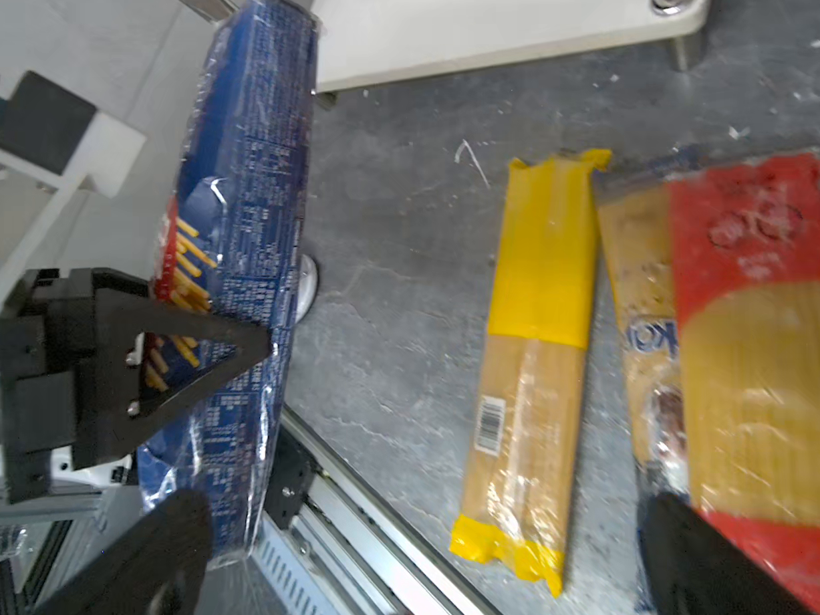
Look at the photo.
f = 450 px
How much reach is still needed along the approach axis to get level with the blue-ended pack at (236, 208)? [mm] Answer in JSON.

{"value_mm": 147}

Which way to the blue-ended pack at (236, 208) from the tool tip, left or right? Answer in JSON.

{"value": "left"}

